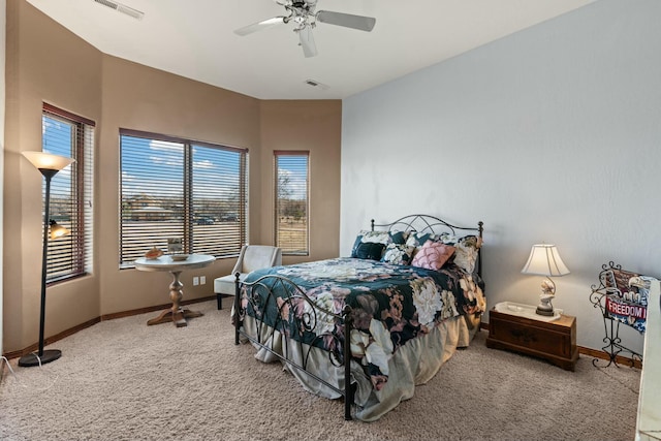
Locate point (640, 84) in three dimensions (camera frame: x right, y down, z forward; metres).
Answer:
(2.68, -1.18, 2.88)

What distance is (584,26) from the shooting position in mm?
3156

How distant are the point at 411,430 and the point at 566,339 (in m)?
1.71

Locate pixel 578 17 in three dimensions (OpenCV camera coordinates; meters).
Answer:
(2.37, -1.94, 3.19)

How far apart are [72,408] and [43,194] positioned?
2.19m

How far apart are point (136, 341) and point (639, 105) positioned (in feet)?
17.3

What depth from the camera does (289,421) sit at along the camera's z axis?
2184mm

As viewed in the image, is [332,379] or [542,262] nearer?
[332,379]

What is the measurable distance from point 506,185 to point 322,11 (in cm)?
260

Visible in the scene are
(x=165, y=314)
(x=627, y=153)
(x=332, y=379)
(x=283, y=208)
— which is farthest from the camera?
(x=283, y=208)

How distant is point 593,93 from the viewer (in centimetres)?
312

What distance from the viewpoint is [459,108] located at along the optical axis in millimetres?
4137

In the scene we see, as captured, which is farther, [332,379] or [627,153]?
[627,153]

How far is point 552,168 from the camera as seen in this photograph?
3.37 m

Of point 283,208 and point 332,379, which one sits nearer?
point 332,379

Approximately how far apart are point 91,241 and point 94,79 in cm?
195

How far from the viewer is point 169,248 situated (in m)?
4.29

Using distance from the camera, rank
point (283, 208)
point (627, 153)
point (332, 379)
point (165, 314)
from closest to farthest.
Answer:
point (332, 379)
point (627, 153)
point (165, 314)
point (283, 208)

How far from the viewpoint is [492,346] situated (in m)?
3.31

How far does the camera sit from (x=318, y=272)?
10.8 feet

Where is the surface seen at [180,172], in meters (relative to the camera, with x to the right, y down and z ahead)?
(-2.18, -0.69, 4.84)

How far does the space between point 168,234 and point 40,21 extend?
8.78ft

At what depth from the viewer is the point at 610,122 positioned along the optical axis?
119 inches
